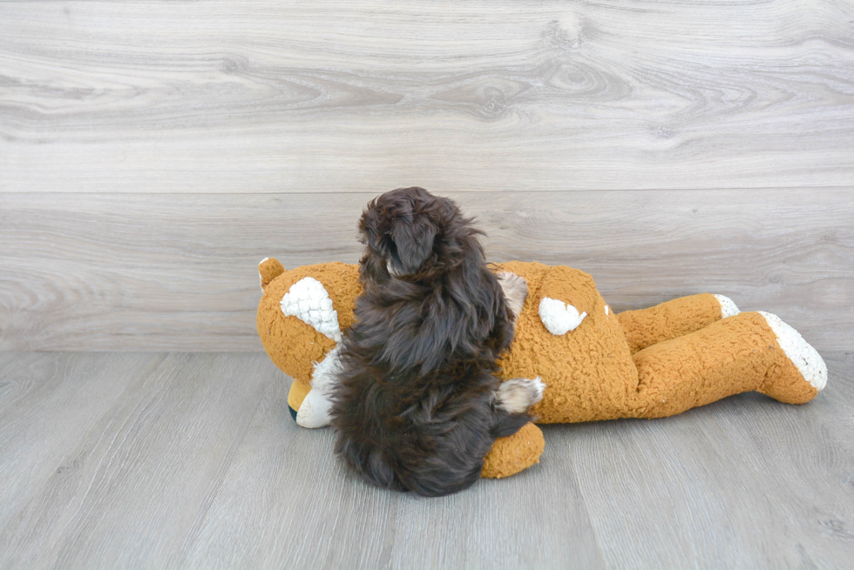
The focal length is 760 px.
greater camera distance (the point at (285, 219), the plush stuffed animal seen at (559, 350)): the point at (285, 219)
the point at (554, 242) depth beyond the point at (435, 378): 23.7 cm
range the plush stuffed animal seen at (559, 350) to the point at (435, 378): 14.2 cm
estimated 3D distance, the point at (554, 242) to the puppy seen at (425, 352): 31.0 cm
measured depth of the point at (788, 433): 75.2 cm
